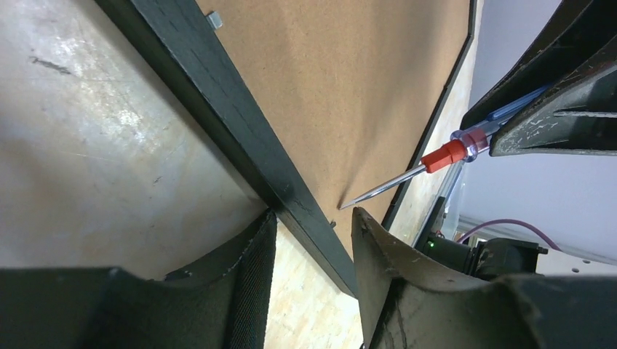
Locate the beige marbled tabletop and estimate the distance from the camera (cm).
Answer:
(88, 166), 8.1 cm

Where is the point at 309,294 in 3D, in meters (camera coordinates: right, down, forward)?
(-0.003, 0.081, 0.210)

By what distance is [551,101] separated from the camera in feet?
0.54

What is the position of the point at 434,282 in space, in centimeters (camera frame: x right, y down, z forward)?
(2.5, 2.2, 6.5)

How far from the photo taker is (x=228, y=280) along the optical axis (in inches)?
2.76

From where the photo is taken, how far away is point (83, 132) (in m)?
0.08

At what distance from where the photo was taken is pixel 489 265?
1.331 ft

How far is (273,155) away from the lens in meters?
0.13

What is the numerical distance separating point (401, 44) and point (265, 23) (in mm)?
144

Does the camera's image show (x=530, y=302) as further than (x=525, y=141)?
No

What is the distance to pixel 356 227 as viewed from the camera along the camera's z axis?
12.5cm

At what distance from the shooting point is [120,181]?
0.09m

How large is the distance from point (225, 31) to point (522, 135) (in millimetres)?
164

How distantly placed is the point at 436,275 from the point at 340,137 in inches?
4.83

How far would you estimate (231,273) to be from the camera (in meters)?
0.07

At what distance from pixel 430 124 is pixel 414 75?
0.251 ft

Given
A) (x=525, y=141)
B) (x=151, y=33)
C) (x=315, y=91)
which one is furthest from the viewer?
(x=525, y=141)

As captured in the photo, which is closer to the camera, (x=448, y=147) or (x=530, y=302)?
(x=530, y=302)

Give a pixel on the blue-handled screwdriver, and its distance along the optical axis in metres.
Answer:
(443, 155), 0.181 metres
